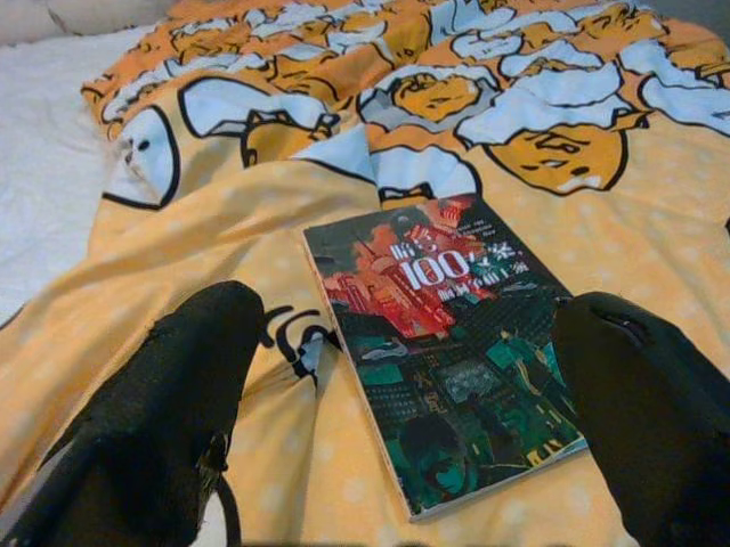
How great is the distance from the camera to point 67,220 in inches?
17.85

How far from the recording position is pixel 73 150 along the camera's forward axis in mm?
584

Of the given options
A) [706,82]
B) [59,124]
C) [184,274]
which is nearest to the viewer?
[184,274]

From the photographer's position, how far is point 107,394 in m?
0.06

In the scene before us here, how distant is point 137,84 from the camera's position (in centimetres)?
60.0

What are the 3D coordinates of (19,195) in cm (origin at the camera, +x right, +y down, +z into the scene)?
(-39.0, -9.0, 51.1)

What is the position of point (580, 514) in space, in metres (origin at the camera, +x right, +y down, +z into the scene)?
(0.096, 0.109, 0.209)

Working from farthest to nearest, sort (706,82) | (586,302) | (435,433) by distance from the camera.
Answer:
(706,82) → (435,433) → (586,302)

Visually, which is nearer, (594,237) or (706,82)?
(594,237)

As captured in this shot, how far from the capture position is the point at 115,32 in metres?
1.06

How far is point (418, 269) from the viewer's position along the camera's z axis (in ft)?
1.01

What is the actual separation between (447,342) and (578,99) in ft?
1.20

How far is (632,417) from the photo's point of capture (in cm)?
7.4

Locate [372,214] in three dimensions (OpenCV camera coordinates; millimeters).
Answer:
(3, -45, 343)

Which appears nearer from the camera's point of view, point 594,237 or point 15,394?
point 15,394

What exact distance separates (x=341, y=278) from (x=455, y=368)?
9.3cm

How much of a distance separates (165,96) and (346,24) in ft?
1.81

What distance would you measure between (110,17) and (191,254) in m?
1.06

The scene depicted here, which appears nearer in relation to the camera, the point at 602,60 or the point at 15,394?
the point at 15,394

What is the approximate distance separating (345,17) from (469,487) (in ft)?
2.92

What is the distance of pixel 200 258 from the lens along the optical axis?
0.990ft

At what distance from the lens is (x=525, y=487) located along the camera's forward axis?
21.8 centimetres

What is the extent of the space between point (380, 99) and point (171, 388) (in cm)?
53.8
